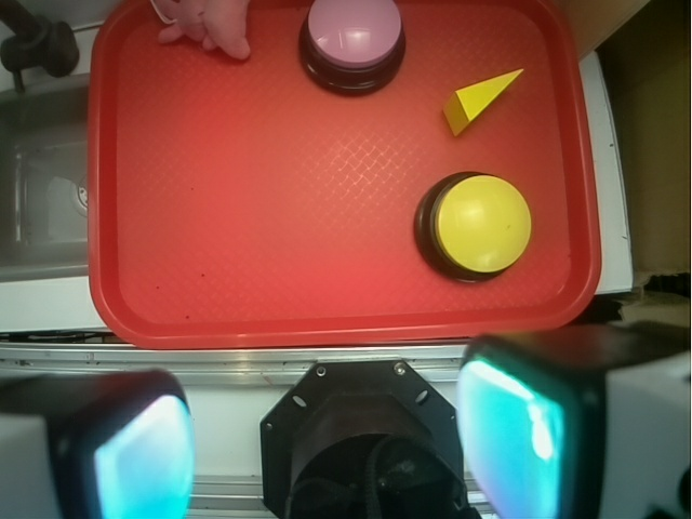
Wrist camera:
[INFO] pixel of the yellow block: column 478, row 100
[INFO] farther from lens, the spot at column 390, row 104 or the yellow button: the spot at column 390, row 104
